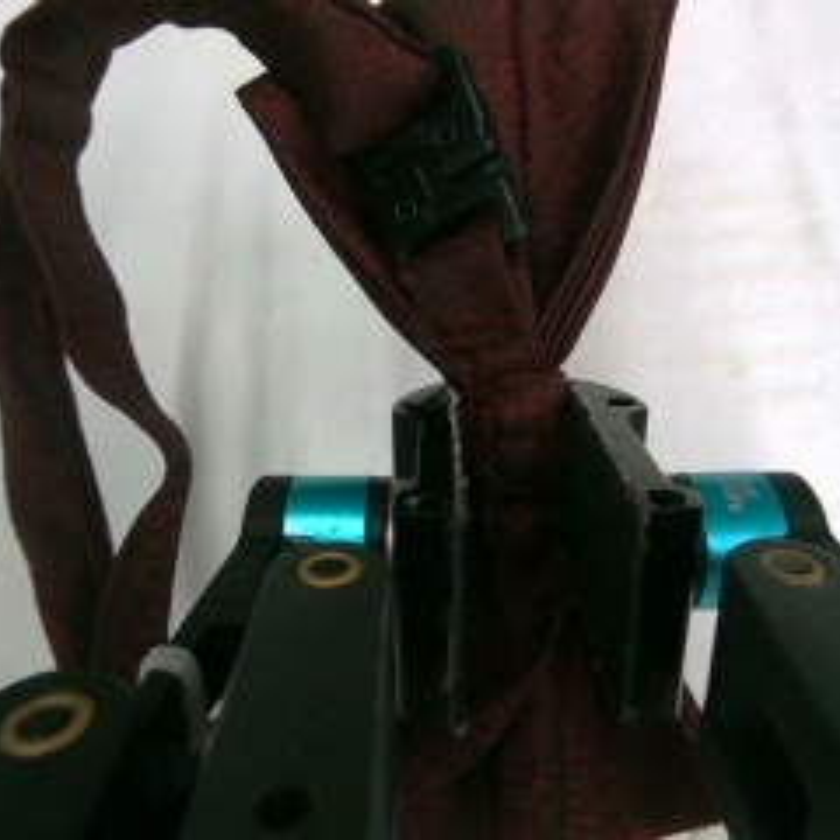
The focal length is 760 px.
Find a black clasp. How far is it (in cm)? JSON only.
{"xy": [435, 169], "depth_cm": 9.6}
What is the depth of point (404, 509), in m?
0.08
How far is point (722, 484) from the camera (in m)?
0.09
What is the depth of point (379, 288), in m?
0.10
